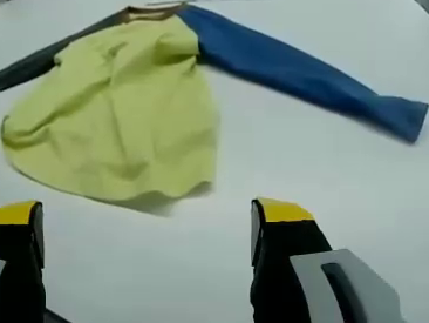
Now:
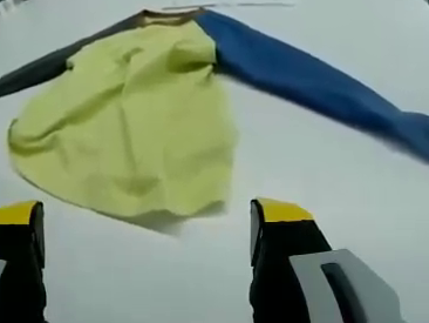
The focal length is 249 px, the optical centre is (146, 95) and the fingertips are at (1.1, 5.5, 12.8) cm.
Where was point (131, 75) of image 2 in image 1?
[118, 69]
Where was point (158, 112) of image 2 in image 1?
[145, 102]
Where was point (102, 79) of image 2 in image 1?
[89, 73]
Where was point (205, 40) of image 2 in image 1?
[188, 34]
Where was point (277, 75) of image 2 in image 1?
[258, 65]
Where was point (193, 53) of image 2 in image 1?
[177, 46]
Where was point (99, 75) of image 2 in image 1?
[86, 70]
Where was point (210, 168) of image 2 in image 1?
[197, 152]
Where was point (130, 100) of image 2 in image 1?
[118, 92]
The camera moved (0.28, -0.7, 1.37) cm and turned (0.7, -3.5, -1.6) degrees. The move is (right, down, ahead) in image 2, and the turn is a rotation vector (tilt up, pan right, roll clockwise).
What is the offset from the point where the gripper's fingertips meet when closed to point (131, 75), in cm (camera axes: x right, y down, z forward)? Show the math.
In image 1: (118, 69)
Lens distortion: small
Without the rotation = (118, 69) rotated by (-0.7, 3.5, 1.6) degrees = (134, 72)
Parallax in x = 134 − 131 = 3 px, too small to triangulate
Estimated depth ≈ 32.1 cm
Right of the camera = (x − centre x) × depth ÷ focal length = (131 − 146) × 32.1 ÷ 249 = -1.9 cm
Down from the camera = (y − centre y) × depth ÷ focal length = (75 − 95) × 32.1 ÷ 249 = -2.6 cm
From the fingertips = (right, down, depth) − fingertips = (-1.9, -2.6, 32.1) − (1.1, 5.5, 12.8) = (-3.0, -8.1, 19.3) cm
Between the fingers? no
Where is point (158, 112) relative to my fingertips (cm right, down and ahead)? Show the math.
In image 1: (145, 102)
Lens distortion: small
Without the rotation = (145, 102) rotated by (-0.7, 3.5, 1.6) degrees = (160, 105)
Parallax in y = 105 − 112 = -7 px, too small to triangulate
Estimated depth ≈ 27.8 cm
Right of the camera = (x − centre x) × depth ÷ focal length = (158 − 146) × 27.8 ÷ 249 = 1.3 cm
Down from the camera = (y − centre y) × depth ÷ focal length = (112 − 95) × 27.8 ÷ 249 = 1.9 cm
From the fingertips = (right, down, depth) − fingertips = (1.3, 1.9, 27.8) − (1.1, 5.5, 12.8) = (0.2, -3.6, 15.0) cm
Between the fingers? no
